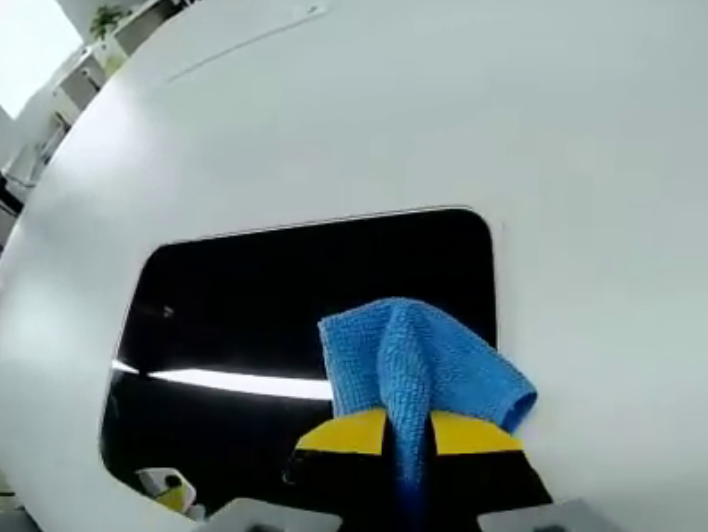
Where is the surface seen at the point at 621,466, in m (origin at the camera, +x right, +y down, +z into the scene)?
(0.096, 0.077, 0.098)

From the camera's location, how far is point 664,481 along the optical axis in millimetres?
87

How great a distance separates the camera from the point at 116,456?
0.173 meters

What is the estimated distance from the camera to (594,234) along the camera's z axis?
0.467 ft

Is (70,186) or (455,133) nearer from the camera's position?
(455,133)

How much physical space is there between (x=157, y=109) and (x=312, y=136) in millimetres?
280

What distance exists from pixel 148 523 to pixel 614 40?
446mm

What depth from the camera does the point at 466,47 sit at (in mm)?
238

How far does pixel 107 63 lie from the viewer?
324.8cm

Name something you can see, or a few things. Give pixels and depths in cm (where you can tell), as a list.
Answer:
- mirror (314,329)
- blue cleaning cloth (416,359): 11.4 cm

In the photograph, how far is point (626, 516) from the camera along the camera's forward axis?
0.087 m

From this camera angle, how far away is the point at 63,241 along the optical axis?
33.1 centimetres

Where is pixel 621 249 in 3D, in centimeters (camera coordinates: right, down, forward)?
(11.7, -0.6, 13.4)

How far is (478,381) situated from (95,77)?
232.62 inches

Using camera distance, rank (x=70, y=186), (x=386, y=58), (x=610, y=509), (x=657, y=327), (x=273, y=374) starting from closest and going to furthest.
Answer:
(x=610, y=509) → (x=657, y=327) → (x=273, y=374) → (x=386, y=58) → (x=70, y=186)

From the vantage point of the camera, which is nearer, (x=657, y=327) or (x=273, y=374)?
(x=657, y=327)

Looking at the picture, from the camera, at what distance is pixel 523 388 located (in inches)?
4.38

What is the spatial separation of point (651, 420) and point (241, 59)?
46.1 cm
